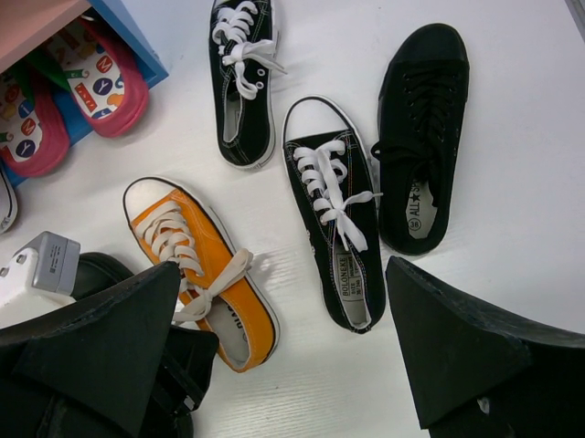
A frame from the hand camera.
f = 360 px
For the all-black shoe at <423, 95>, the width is 7.9 centimeters.
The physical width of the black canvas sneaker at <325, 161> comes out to 7.3 centimeters.
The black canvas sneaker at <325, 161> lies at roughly 32.0 centimeters from the camera.
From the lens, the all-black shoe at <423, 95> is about 35.4 centimeters away.
